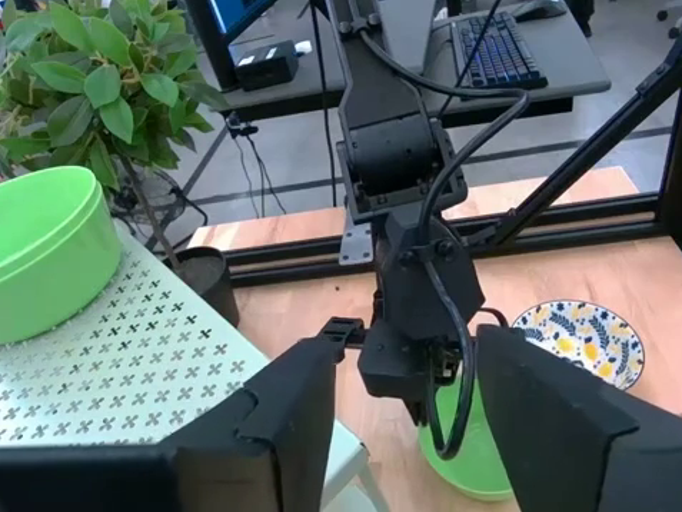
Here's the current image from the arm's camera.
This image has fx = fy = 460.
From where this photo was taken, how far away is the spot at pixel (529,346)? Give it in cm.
8.8 cm
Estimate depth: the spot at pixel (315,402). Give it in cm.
8.0 cm
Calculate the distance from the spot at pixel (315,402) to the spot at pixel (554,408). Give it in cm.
3.8 cm
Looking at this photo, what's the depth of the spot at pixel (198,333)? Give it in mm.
232 mm
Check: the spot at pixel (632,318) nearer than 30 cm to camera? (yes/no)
no
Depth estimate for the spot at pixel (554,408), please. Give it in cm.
6.9 cm
